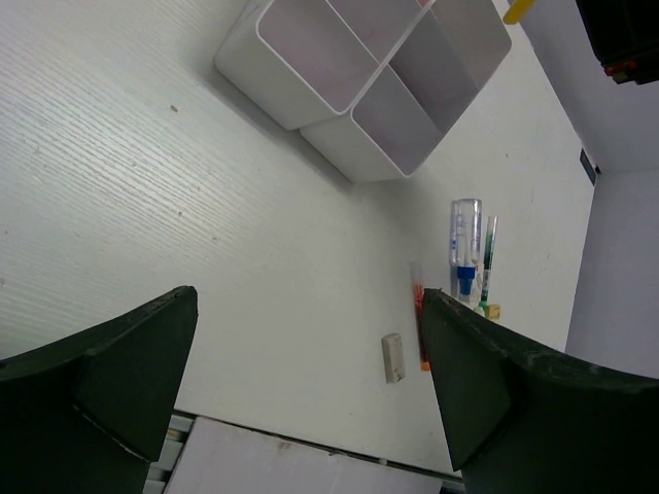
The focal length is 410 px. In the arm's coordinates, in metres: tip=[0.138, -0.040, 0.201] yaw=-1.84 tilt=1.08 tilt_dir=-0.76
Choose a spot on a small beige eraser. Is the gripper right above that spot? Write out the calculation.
Small beige eraser: pixel (392, 342)
Spot straight below the gripper: (140, 274)
Offset right in the picture: about 0.269 m
Offset up in the picture: about -0.084 m
Picture right, in the arm's axes = (cos(yaw), sin(yaw)) = (cos(-1.84), sin(-1.84)) = (-0.266, -0.964)
Picture up, in the arm's axes = (-sin(yaw), cos(yaw)) = (0.964, -0.266)
Move = offset right * picture right + offset up * picture up = 0.269 * (-0.266, -0.964) + (-0.084) * (0.964, -0.266) = (-0.153, -0.237) m
Goal = tip + move = (0.138, -0.040) + (-0.153, -0.237) = (-0.015, -0.277) m
Distance to move = sqrt((-0.153)^2 + (-0.237)^2) = 0.282 m
Lined up (within 0.02 m)? 0.282 >= 0.02, so no
